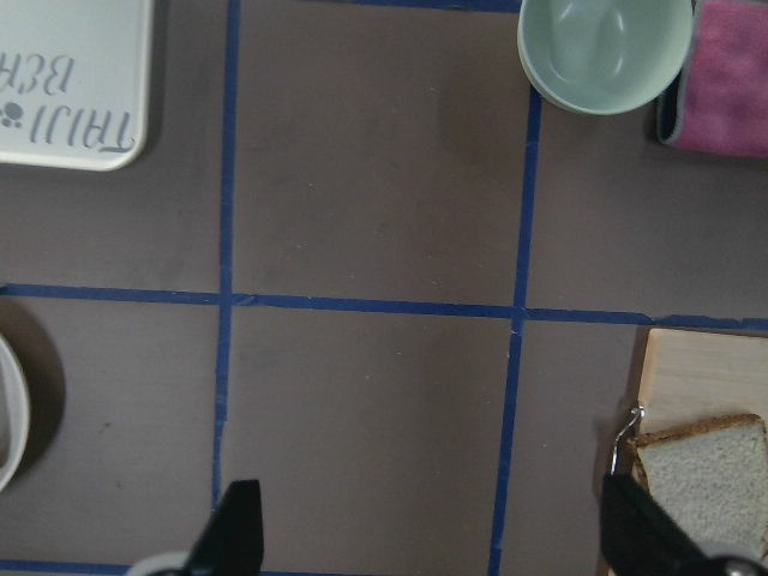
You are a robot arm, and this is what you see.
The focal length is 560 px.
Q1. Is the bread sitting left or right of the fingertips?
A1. Right

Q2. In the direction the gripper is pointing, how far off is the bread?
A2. 27.3 cm

